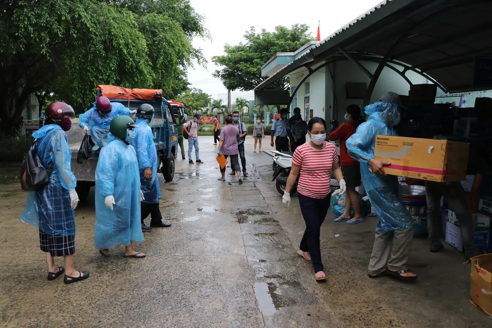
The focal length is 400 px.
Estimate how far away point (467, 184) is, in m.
4.912
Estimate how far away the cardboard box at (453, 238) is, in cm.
487.5
